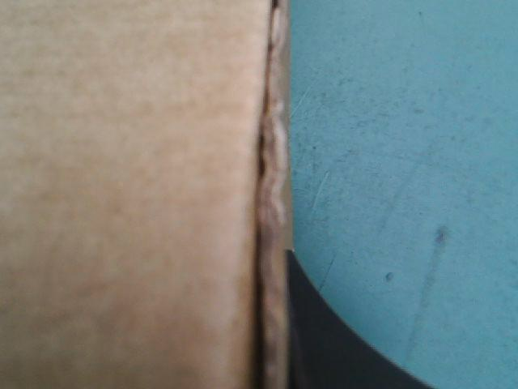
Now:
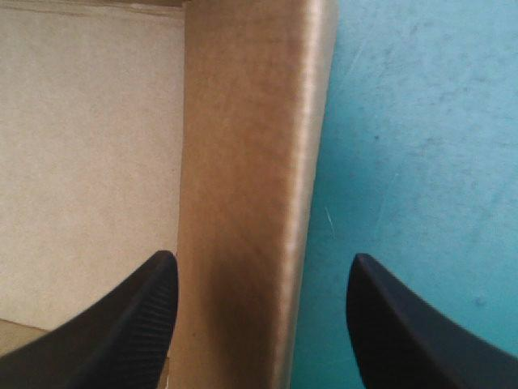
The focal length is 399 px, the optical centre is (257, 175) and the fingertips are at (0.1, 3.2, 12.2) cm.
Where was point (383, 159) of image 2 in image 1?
[318, 162]
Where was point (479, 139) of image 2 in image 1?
[383, 153]
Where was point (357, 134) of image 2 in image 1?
[301, 145]
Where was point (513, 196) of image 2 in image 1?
[409, 194]
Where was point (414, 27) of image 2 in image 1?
[341, 81]
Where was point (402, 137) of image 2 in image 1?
[331, 148]
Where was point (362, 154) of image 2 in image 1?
[304, 158]
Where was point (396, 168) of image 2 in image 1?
[327, 170]
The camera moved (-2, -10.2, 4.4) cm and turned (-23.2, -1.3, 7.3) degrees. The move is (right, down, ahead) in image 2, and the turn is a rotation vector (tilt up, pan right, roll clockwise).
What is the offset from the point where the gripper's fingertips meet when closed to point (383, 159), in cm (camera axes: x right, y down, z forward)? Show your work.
In image 1: (318, 162)
Lens distortion: small
With the camera's turn undone = (318, 162) rotated by (23.2, 1.3, -7.3) degrees = (321, -21)
Parallax in y = -21 - 159 = -180 px
Pixels from centre = -21 - 175 = -196 px
Depth = (focal length × move down - pixels from centre × move ahead) / parallax = (399 × (-10.2) - (-196) × 4.4) / (-180) = (-4069.8 - (-862.4)) / (-180) = -3207.4 / (-180) = 17.8 cm
Right of the camera = (x - centre x) × depth / focal length = (383 - 257) × 17.8 / 399 = 5.6 cm
Down from the camera = (y - centre y) × depth / focal length = (159 - 175) × 17.8 / 399 = -0.7 cm
Offset = (right, down, depth) - fingertips = (5.6, -0.7, 17.8) - (0.1, 3.2, 12.2) = (5.5, -3.9, 5.6) cm
Would closing now pinch that exact spot? no
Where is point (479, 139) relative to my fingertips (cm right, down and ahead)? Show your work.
In image 1: (383, 153)
Lens distortion: small
With the camera's turn undone = (383, 153) rotated by (23.2, 1.3, -7.3) degrees = (394, -43)
Parallax in y = -43 - 139 = -182 px
Pixels from centre = -43 - 175 = -218 px
Depth = (focal length × move down - pixels from centre × move ahead) / parallax = (399 × (-10.2) - (-218) × 4.4) / (-182) = (-4069.8 - (-959.2)) / (-182) = -3110.6 / (-182) = 17.1 cm
Right of the camera = (x - centre x) × depth / focal length = (479 - 257) × 17.1 / 399 = 9.5 cm
Down from the camera = (y - centre y) × depth / focal length = (139 - 175) × 17.1 / 399 = -1.5 cm
Offset = (right, down, depth) - fingertips = (9.5, -1.5, 17.1) - (0.1, 3.2, 12.2) = (9.4, -4.7, 4.9) cm
Would closing now pinch that exact spot? no
